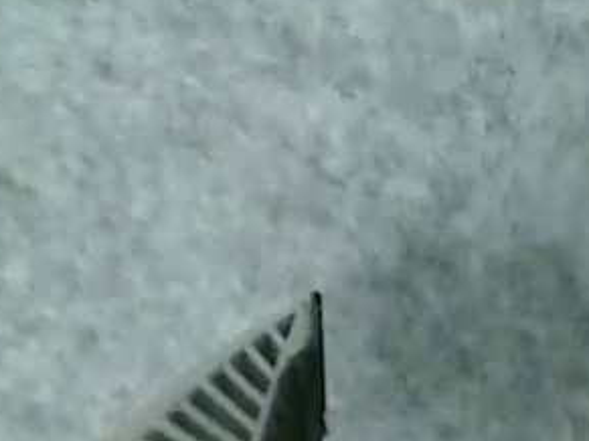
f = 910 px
What's the depth to the surface at (162, 98)?
0.152 metres
Guess how far the surface at (310, 316) is from the lens.
0.124 metres
How far is the surface at (270, 409) from me, looking through this camera?
0.105 metres
Determine the distance from the surface at (413, 393) to the surface at (270, 409).
0.047 metres
Need depth of the surface at (484, 288) from the camera.
0.145 metres
What distance separates the surface at (521, 146) from the camera?
0.144 metres
